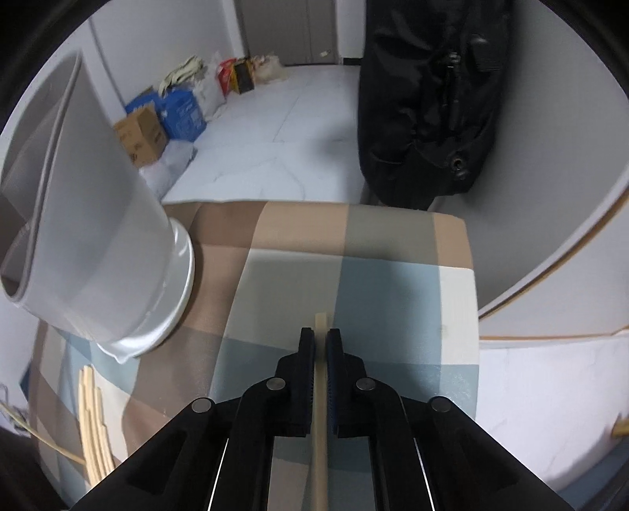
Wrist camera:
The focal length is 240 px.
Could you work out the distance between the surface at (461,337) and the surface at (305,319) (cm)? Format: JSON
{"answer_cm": 8.6}
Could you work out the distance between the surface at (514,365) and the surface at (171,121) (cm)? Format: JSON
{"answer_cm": 154.6}
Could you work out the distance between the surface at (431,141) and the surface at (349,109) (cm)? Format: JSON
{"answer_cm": 109.4}
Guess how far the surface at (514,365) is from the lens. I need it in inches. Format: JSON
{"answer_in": 17.2}
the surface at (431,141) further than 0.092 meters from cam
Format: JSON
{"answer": true}
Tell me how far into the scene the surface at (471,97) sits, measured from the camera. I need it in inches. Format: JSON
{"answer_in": 5.7}
